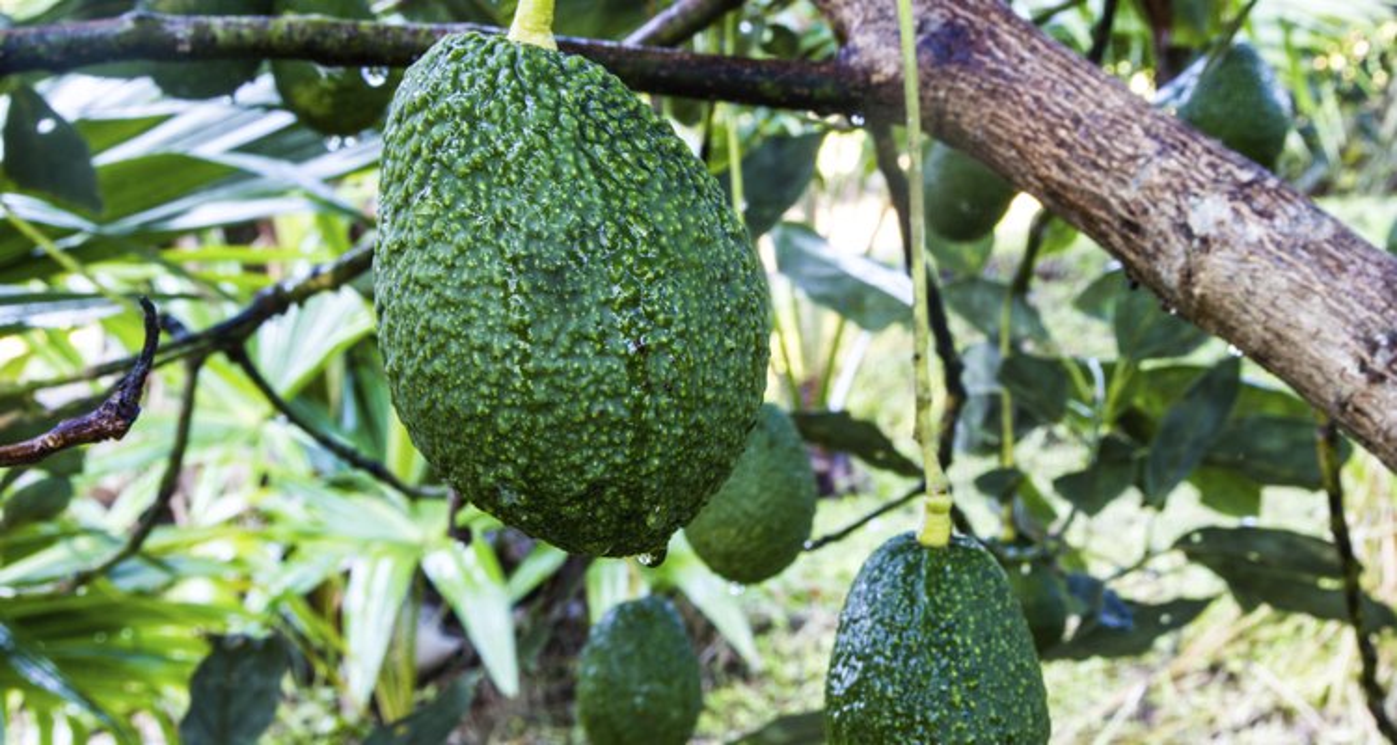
The hanging avocado located at (x=561, y=298) is approximately 7 cm in width.
The range from the camera to the hanging avocado located at (x=561, y=298) is 37 cm.
Taking depth into account, the bare twig located at (x=932, y=293) and the green leaf located at (x=479, y=606) are 63 cm apart.
